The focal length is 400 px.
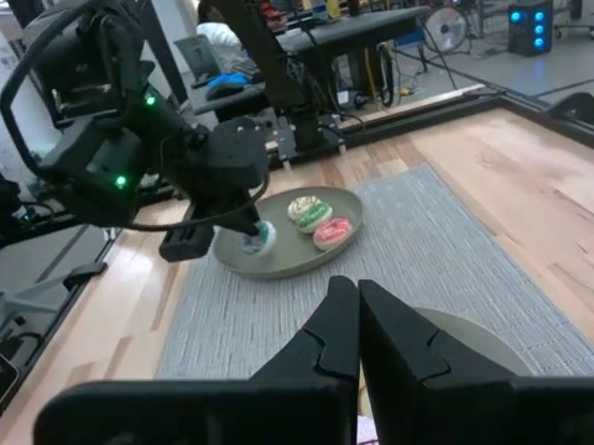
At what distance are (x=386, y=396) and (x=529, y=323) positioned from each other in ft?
0.973

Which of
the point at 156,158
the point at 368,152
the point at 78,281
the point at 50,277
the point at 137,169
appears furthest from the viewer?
the point at 50,277

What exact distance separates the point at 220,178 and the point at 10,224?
2.031 ft

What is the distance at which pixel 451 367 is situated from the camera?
59 millimetres

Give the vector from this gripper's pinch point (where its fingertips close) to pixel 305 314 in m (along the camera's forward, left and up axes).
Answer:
(0.286, 0.008, -0.071)

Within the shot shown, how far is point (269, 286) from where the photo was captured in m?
0.451

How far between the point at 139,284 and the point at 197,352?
0.606 feet

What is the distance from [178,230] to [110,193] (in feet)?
0.272

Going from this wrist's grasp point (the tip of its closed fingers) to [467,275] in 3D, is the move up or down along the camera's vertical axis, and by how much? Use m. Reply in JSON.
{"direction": "down", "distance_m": 0.032}

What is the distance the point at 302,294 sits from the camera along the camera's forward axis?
0.421 m

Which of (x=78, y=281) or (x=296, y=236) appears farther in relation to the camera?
(x=78, y=281)

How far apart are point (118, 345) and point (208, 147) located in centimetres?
23.3

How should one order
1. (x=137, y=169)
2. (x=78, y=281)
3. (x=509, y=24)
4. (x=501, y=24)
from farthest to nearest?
(x=501, y=24)
(x=509, y=24)
(x=78, y=281)
(x=137, y=169)

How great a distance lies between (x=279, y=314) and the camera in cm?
40.5

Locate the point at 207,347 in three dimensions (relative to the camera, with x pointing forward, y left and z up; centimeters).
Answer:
(39.3, 8.6, -12.2)

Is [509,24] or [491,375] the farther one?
[509,24]

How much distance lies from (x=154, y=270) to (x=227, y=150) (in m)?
0.250

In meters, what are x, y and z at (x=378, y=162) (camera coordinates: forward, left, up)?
(0.660, -0.135, 0.099)

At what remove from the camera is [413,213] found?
49.9cm

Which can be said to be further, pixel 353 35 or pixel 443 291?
pixel 353 35

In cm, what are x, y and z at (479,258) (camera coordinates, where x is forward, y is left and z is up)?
(39.4, -18.4, -3.7)

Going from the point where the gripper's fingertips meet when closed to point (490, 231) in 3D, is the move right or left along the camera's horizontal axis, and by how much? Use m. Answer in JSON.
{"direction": "right", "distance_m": 0.195}

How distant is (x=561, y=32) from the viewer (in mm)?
3962

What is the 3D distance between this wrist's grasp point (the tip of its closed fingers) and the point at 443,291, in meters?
0.291

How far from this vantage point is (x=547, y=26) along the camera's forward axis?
11.640 ft

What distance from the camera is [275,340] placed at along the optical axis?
0.374 m

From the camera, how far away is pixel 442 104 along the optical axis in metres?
0.767
